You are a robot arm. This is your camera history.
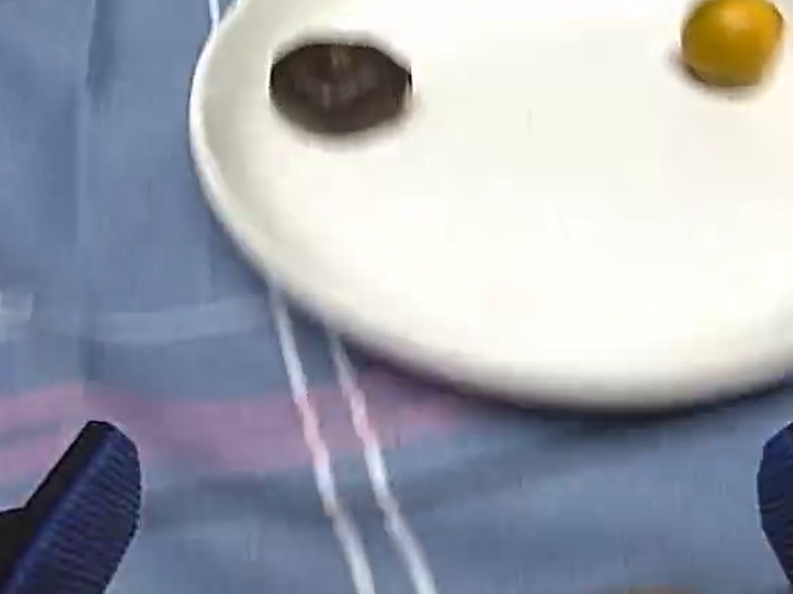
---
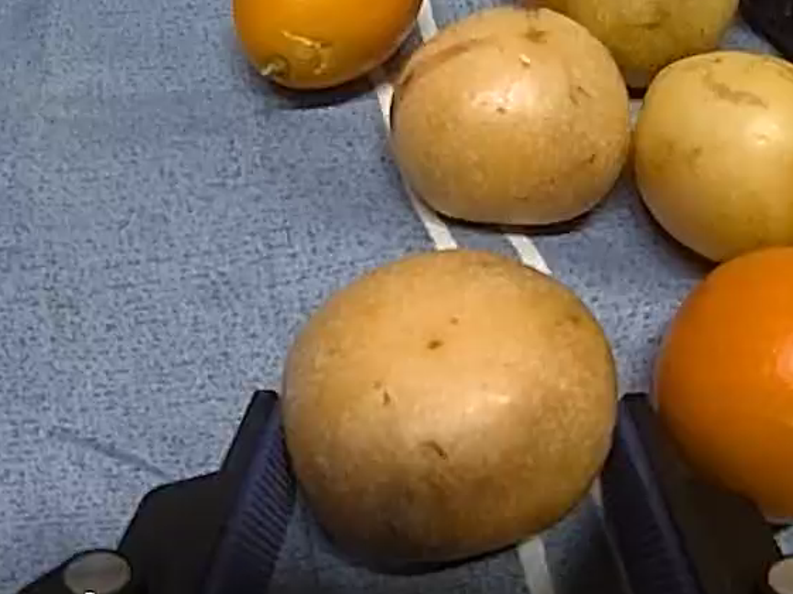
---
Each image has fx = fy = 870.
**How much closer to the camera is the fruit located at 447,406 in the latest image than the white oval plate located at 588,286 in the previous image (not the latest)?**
163 mm

